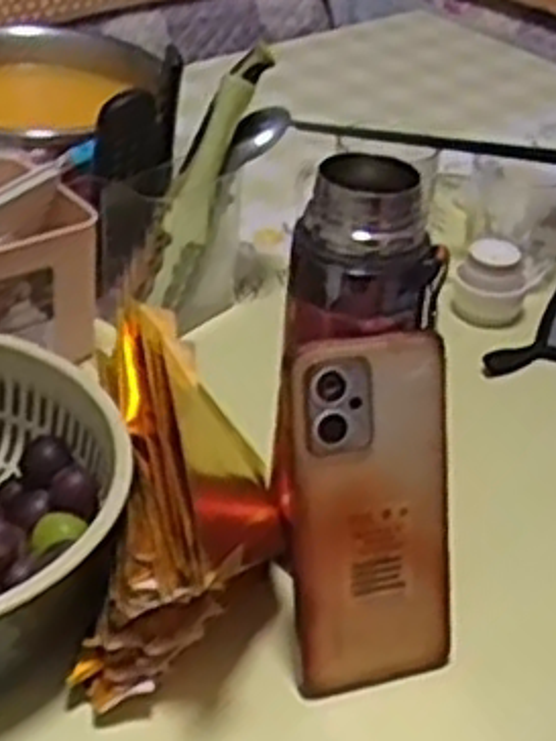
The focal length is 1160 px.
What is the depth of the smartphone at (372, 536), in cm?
52.1
